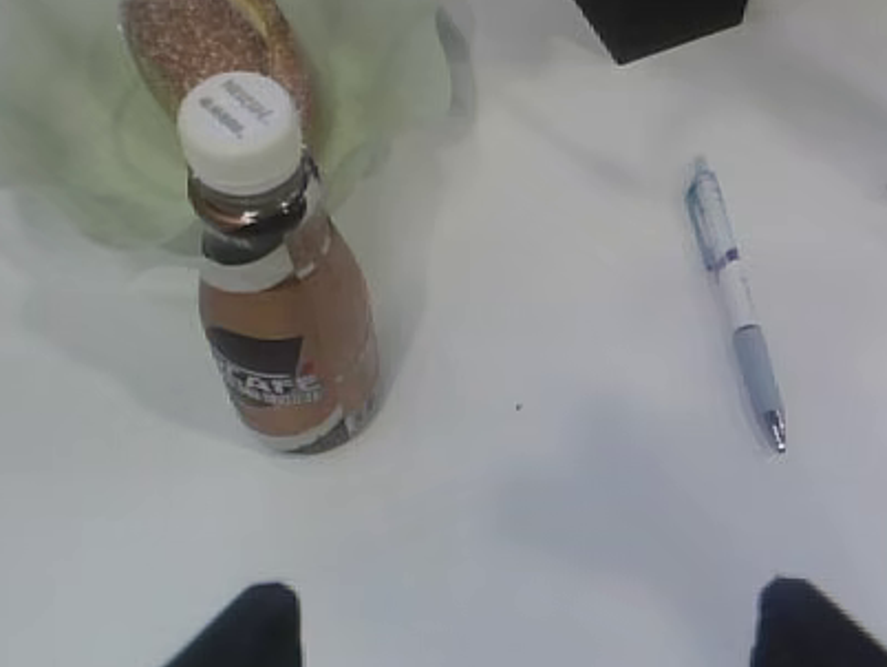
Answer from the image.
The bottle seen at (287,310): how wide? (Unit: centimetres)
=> about 4.6cm
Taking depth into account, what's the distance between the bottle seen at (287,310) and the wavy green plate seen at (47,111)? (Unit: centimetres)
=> about 21.8cm
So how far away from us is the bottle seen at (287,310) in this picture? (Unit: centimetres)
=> about 34.3cm
